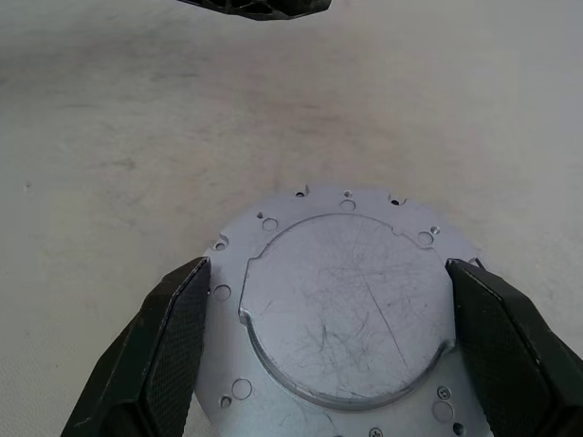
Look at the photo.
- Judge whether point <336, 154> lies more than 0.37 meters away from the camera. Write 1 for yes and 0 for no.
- 0
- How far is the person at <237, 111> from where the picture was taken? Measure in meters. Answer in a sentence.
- I can't see the person here.
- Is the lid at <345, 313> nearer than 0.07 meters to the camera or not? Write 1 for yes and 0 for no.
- 0
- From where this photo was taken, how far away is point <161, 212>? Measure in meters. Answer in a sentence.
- Seen from the camera, point <161, 212> lies at a depth of 0.160 meters.
